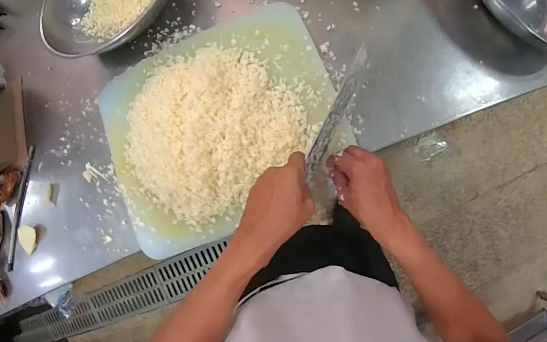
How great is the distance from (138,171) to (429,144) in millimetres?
1285

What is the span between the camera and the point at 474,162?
4.430ft

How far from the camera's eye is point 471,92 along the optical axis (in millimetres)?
497

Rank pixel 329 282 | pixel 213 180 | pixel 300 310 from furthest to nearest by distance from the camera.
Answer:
pixel 213 180 > pixel 329 282 > pixel 300 310

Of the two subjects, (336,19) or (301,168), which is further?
(336,19)

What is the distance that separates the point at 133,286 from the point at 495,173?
6.343 ft

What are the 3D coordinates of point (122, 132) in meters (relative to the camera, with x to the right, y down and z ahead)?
(-0.265, -0.075, 0.537)

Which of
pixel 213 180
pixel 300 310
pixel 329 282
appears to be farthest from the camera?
pixel 213 180

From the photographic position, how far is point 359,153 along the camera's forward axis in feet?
1.42

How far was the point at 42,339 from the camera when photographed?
1.67m

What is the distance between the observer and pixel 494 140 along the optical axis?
1360 mm

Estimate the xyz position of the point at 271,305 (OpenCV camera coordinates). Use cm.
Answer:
(-0.2, 15.2, 35.1)

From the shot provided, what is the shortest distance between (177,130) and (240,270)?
24.4cm

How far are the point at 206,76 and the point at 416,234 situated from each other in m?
0.37

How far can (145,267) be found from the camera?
1.52 meters

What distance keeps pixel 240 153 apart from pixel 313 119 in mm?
121

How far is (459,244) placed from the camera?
136.3 centimetres

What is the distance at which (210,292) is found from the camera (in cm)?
34.3

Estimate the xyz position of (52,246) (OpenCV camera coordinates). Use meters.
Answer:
(-0.489, 0.148, 0.592)

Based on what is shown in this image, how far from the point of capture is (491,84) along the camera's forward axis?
0.50 metres

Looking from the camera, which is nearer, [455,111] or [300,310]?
[300,310]

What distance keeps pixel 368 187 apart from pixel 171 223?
31.6 centimetres
